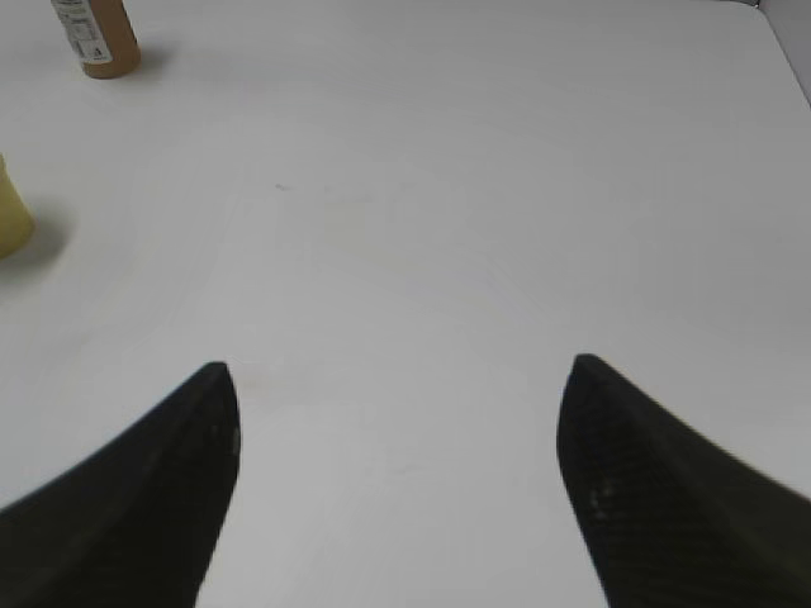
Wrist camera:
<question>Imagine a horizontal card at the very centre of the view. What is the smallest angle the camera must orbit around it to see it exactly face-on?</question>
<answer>35°</answer>
